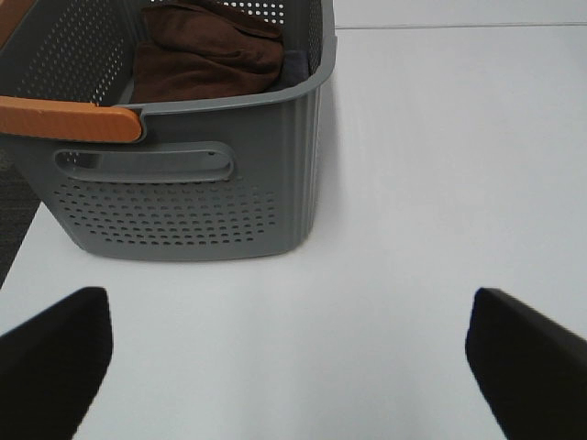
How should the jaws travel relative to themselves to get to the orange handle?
left by 12.4 centimetres, then up by 2.3 centimetres, then forward by 15.8 centimetres
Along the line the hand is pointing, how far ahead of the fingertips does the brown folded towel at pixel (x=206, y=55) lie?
43.5 centimetres
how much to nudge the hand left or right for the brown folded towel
left by 8.9 centimetres
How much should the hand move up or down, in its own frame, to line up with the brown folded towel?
up by 4.3 centimetres
